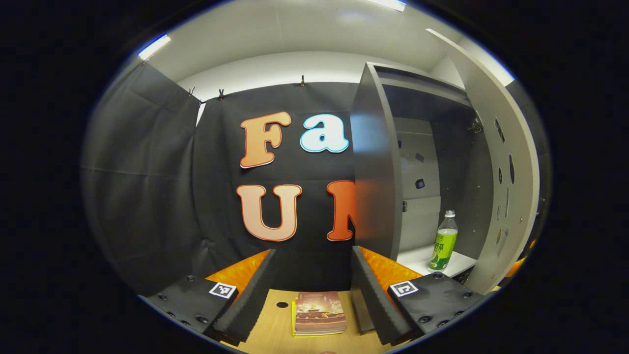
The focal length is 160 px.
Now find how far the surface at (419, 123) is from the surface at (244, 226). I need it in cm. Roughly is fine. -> 95cm.
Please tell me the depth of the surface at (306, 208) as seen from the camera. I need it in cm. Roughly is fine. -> 63cm.
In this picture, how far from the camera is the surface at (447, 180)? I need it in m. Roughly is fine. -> 0.45m.
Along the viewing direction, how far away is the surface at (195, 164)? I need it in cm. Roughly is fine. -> 67cm.
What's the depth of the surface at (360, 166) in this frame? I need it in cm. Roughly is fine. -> 47cm.
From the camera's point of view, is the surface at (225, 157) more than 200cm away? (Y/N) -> N.
